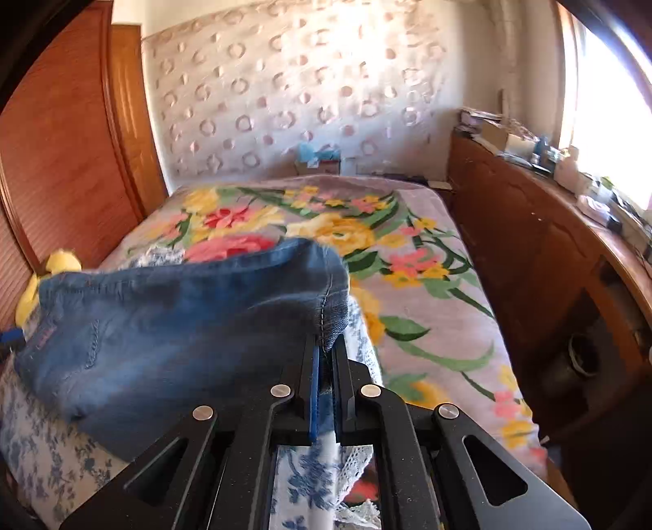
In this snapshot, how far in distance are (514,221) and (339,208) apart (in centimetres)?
85.6

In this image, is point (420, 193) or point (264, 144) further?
point (264, 144)

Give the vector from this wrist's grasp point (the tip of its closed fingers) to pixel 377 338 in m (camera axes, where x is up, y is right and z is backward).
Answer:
(-0.097, 0.117, -0.409)

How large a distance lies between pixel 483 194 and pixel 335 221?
0.972 m

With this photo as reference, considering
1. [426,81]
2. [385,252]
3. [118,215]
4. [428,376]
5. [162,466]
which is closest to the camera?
[162,466]

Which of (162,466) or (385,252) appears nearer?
(162,466)

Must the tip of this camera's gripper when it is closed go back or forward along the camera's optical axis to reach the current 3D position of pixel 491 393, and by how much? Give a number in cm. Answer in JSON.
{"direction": "forward", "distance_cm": 28.9}

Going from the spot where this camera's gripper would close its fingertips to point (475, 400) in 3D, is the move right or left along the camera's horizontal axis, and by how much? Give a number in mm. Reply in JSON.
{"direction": "right", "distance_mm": 319}

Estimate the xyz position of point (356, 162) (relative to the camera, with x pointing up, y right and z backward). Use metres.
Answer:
(0.848, 0.235, -1.681)

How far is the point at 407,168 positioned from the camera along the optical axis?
167.1 centimetres

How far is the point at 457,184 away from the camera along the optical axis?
4.913 ft

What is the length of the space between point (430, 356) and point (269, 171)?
1.740 m

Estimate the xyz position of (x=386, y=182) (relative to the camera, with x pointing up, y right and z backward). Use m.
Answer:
(0.468, 0.305, -1.133)

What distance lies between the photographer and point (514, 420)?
1.186ft

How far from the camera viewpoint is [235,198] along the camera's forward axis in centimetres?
106.8

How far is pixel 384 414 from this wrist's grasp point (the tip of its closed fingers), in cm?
6.8

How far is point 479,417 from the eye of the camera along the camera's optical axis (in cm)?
38.8

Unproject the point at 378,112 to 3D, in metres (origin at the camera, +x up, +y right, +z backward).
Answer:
(1.139, 0.373, -1.427)

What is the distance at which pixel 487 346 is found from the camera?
0.497 metres

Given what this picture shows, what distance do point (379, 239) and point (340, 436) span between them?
77.8cm

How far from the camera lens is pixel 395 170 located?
1687 mm

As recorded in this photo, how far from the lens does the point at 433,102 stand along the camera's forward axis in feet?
4.290

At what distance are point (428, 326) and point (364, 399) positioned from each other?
1.767 ft

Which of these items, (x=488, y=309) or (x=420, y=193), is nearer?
(x=488, y=309)

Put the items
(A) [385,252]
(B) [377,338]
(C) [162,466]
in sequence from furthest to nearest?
(A) [385,252], (B) [377,338], (C) [162,466]

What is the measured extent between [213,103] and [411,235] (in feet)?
5.532

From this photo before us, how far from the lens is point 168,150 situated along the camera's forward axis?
1602 mm
